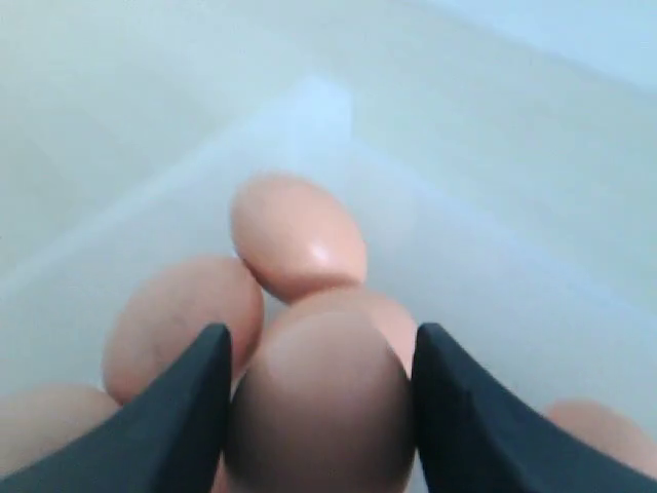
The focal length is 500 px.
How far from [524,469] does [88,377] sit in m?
0.19

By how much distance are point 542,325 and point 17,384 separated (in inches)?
8.62

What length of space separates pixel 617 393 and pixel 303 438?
159mm

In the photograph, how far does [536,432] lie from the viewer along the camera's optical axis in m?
0.07

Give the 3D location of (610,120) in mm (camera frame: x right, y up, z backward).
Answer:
(179, 66, -324)

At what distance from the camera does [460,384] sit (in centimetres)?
8.8

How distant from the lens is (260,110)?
339mm

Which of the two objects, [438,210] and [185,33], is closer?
[438,210]

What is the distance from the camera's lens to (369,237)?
25.9 centimetres

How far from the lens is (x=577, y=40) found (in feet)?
1.09

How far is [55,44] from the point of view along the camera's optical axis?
1.317 feet

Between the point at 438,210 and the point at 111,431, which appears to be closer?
the point at 111,431

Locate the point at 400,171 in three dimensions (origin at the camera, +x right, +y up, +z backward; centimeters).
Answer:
(4.3, 3.2, -29.6)

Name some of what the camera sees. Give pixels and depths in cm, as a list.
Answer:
- brown egg (323, 411): 9.8 cm

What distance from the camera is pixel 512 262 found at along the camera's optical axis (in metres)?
0.25

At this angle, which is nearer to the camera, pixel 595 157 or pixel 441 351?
pixel 441 351

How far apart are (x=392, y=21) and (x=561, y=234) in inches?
9.47

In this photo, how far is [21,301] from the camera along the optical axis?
23.4 centimetres
